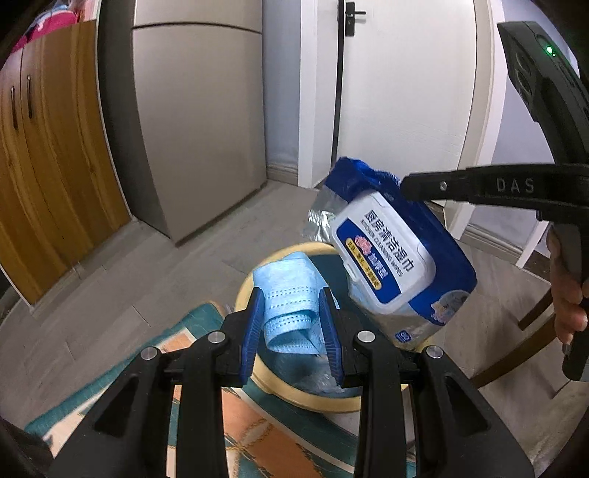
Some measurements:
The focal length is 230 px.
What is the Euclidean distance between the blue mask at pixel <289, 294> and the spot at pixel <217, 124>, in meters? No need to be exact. ~0.76 m
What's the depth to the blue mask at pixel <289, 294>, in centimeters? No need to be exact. ~13 cm
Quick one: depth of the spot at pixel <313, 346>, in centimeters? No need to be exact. ~14 cm
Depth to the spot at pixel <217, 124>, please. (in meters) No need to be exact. ~0.69 m
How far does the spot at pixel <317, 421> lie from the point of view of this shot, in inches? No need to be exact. ~7 in
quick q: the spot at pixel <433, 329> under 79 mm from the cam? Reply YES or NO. NO
